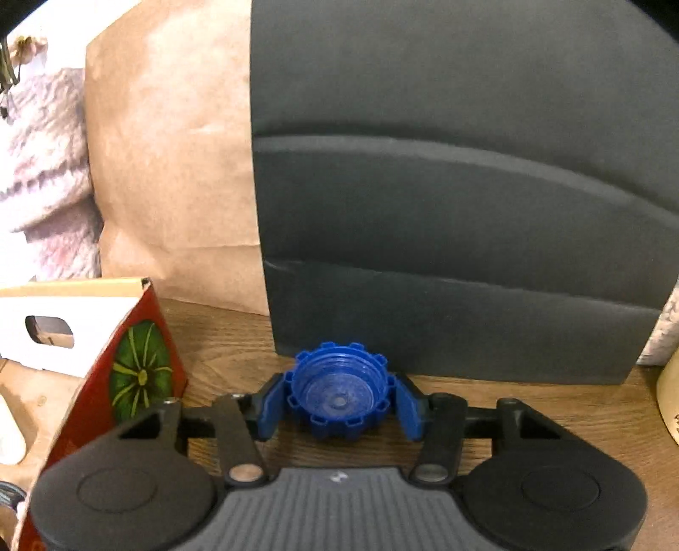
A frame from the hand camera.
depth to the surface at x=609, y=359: 15.2 cm
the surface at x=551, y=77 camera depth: 8.5 cm
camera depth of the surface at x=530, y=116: 9.9 cm
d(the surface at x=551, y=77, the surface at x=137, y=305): 21.2 cm
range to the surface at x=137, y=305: 12.3 cm
